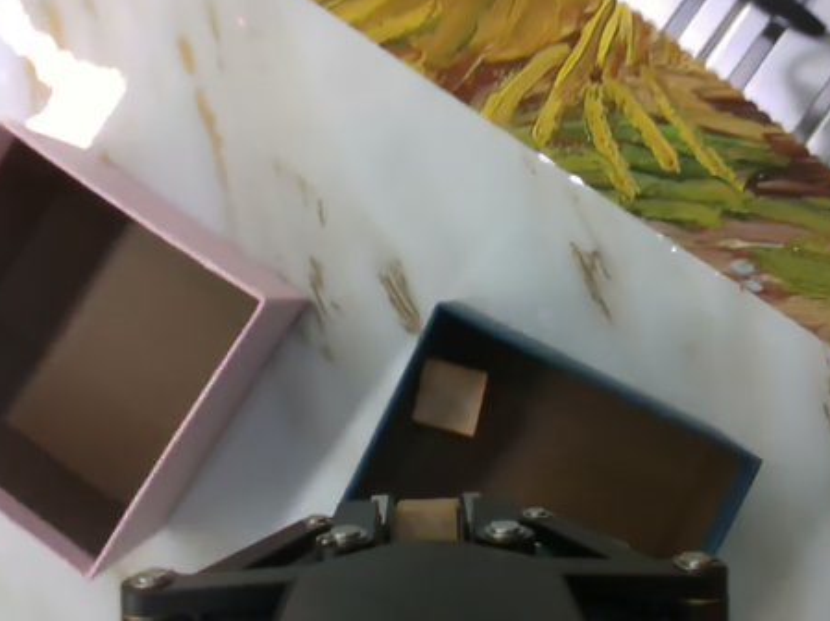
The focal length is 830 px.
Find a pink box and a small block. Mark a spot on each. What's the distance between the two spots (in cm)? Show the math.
Pink box: pixel (84, 326), depth ~ 43.6 cm
Small block: pixel (448, 405), depth ~ 38.7 cm
Gap in the image plane ~ 19.2 cm
Depth gap = 43.6 - 38.7 = 4.9 cm
Distance = sqrt(gap in the image plane**2 + depth gap**2) = sqrt(19.2**2 + 4.9**2) = 19.8 cm
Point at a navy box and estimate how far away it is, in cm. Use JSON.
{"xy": [585, 451], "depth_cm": 41.2}
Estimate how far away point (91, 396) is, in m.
0.43
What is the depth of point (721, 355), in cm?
40.8
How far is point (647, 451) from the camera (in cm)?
40.9
